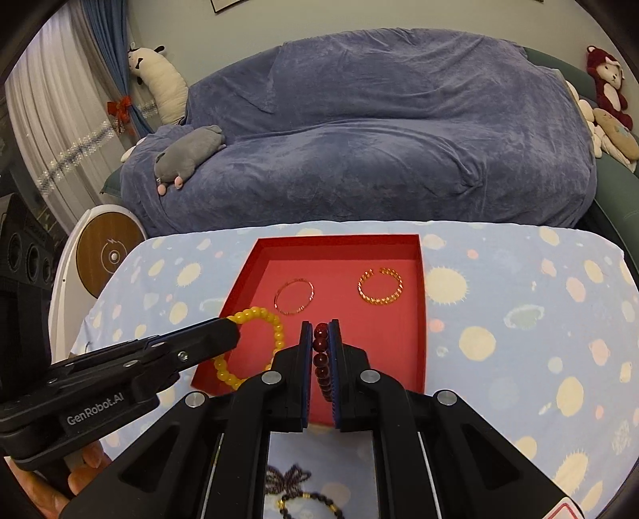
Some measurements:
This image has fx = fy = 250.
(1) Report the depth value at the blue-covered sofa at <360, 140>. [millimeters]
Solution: About 792 mm.
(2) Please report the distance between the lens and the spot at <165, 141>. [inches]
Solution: About 42.5 in.
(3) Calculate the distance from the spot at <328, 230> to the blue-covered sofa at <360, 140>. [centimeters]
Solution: About 54.8 cm.
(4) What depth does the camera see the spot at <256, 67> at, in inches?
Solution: About 40.1 in.
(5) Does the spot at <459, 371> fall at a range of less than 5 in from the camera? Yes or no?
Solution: No.
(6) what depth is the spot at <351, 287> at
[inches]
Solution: About 13.2 in.
